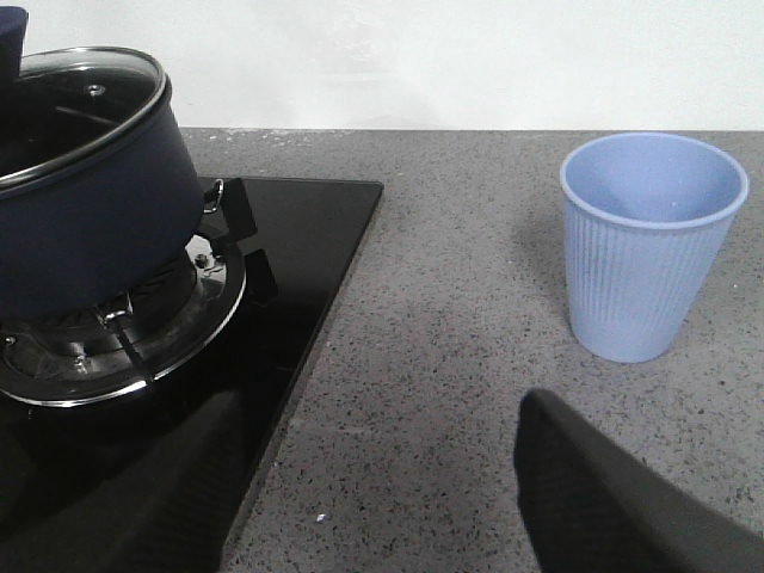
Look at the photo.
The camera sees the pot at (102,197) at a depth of 29.0 cm.
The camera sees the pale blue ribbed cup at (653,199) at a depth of 31.9 cm.
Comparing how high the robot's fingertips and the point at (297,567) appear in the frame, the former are higher.
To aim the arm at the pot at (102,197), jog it 14.0 cm to the left and 0.3 cm up.
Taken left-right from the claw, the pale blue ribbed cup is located 14.4 cm to the right.
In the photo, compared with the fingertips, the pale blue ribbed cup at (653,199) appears higher.
